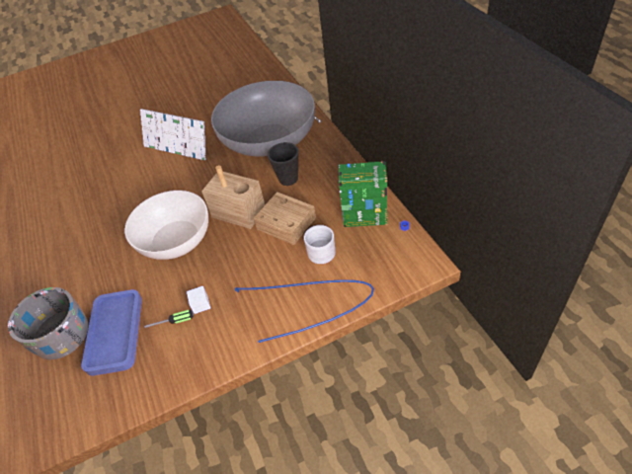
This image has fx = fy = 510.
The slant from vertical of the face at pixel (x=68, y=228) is 90 deg.
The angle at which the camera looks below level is 49 deg.
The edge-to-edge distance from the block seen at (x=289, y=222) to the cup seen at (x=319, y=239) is 2.9 centimeters.
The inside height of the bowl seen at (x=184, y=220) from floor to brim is 5.1 centimeters.
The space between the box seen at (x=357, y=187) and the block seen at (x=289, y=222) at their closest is 5.2 centimeters.
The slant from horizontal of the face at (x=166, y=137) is 66 deg.
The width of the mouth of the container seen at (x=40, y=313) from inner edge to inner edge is 9.3 centimeters.
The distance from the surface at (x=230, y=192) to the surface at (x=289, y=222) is 12.3 centimeters.
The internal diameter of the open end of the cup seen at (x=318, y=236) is 4.7 centimeters.
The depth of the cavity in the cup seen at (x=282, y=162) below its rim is 6.4 centimeters.
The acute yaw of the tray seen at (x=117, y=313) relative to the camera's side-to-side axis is 83 deg.
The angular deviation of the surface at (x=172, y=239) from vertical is 90 deg.
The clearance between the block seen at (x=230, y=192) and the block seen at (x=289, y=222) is 1.2 centimeters.
